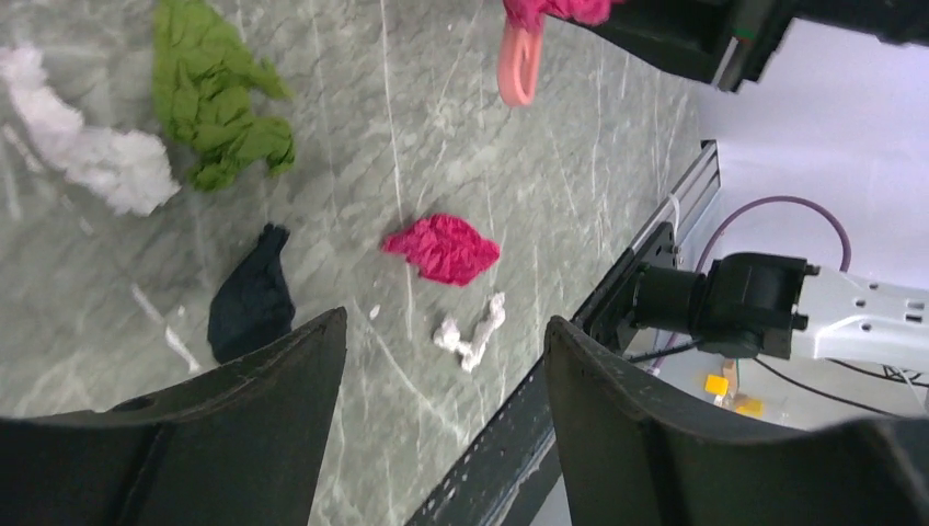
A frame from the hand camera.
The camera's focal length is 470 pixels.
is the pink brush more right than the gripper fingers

yes

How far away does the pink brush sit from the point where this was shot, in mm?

172 mm

